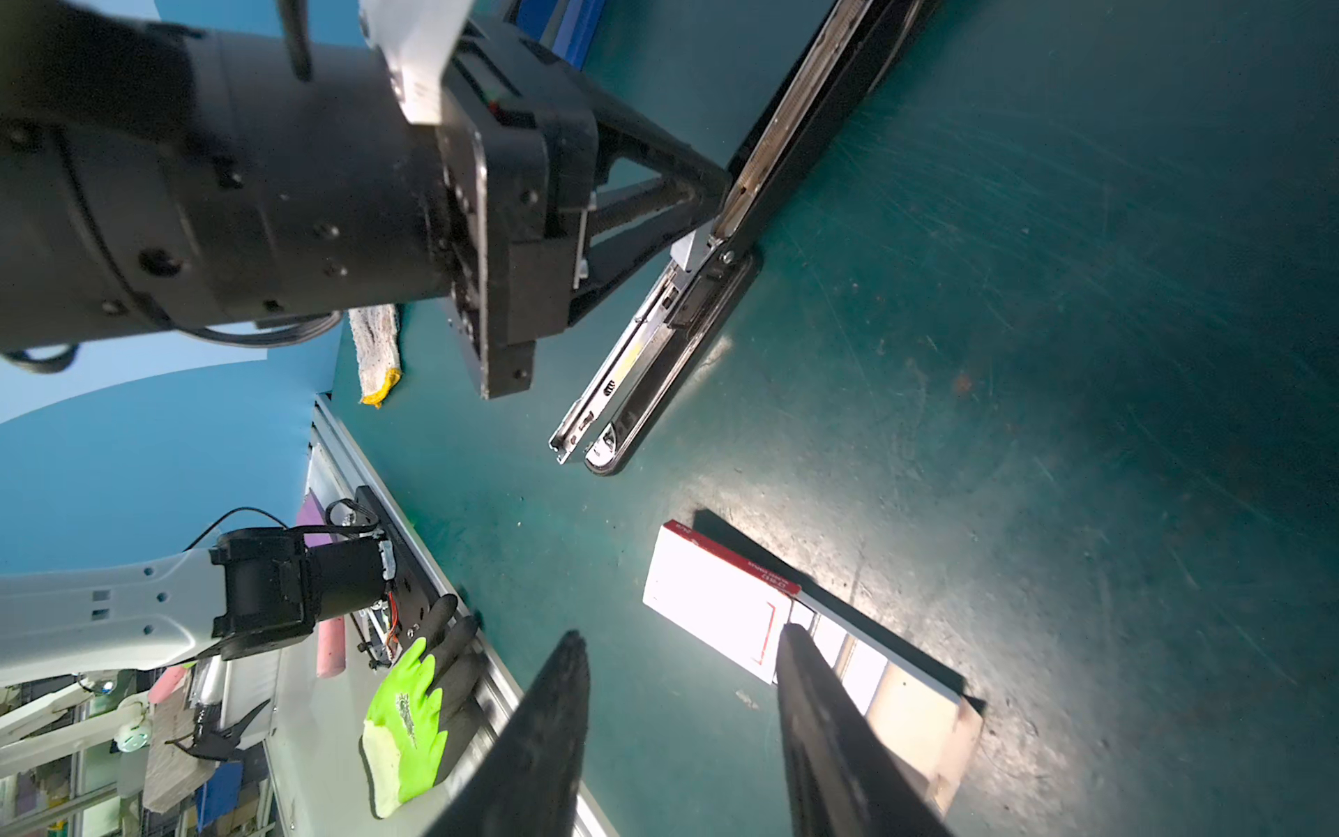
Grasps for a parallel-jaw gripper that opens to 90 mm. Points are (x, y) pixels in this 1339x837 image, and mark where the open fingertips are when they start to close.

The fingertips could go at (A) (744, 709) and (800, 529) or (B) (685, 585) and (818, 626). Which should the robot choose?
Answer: A

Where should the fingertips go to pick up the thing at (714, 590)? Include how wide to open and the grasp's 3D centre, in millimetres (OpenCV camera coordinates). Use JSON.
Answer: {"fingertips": [[732, 668], [779, 548]], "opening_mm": 62, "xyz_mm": [37, 96, 213]}

